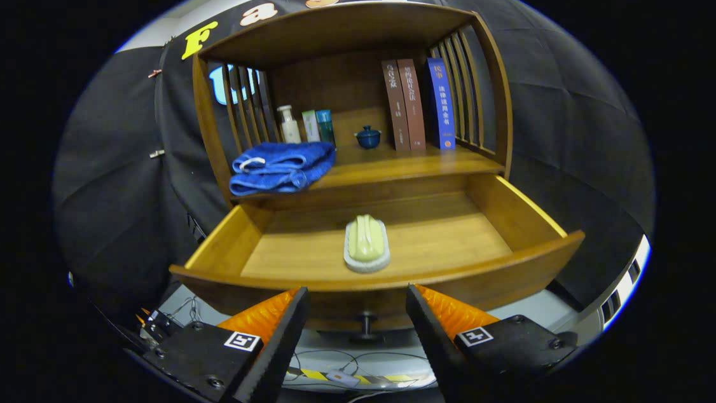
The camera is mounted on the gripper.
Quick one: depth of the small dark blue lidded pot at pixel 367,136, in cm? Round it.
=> 51 cm.
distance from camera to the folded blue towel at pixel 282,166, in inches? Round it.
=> 14 in.
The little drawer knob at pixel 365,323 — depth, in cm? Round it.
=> 17 cm.
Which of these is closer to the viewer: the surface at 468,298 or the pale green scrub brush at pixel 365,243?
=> The surface at 468,298.
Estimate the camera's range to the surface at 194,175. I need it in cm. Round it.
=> 101 cm.
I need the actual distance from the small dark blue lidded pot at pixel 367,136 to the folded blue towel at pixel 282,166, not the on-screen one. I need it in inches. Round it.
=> 10 in.
